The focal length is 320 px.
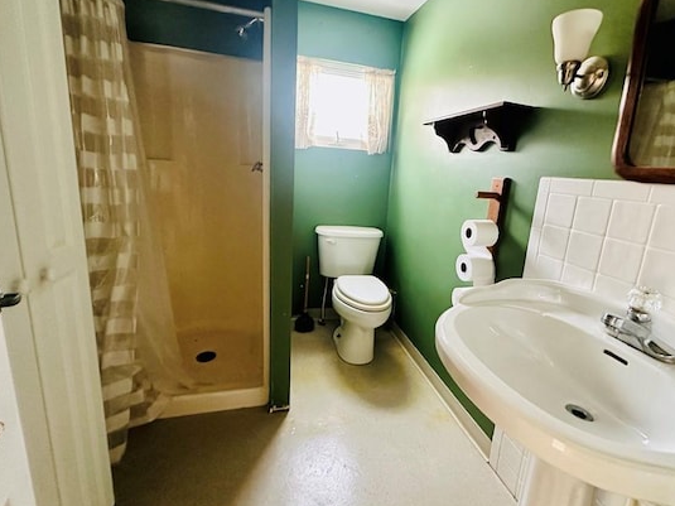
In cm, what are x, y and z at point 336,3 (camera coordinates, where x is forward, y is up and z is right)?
(195, 162, 0)

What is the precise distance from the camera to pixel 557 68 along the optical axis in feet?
3.27

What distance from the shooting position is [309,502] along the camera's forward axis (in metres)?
1.22

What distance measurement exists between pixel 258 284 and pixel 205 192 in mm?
665

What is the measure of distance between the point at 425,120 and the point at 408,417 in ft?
5.51

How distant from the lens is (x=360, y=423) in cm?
158

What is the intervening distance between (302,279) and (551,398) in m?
1.88

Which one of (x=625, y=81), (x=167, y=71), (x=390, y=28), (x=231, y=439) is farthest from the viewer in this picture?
(x=390, y=28)

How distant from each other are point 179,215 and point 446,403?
6.20 feet

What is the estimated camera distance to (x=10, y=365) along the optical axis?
646 millimetres

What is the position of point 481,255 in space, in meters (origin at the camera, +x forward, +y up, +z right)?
(1.30, -0.01, 0.61)

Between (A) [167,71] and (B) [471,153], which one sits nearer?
(B) [471,153]

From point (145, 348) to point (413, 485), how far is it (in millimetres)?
1281

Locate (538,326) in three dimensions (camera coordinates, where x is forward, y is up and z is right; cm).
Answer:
(90, -21, 59)

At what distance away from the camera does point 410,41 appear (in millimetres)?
2035

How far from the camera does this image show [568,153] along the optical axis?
1002 millimetres

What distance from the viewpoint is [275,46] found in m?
1.21

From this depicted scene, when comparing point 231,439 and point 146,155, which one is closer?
point 231,439

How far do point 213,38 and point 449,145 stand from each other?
1486 mm

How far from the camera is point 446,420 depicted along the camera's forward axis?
1616 mm

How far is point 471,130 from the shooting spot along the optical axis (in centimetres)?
144

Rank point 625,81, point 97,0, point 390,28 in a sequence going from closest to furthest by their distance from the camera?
1. point 625,81
2. point 97,0
3. point 390,28

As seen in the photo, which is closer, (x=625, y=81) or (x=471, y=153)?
(x=625, y=81)
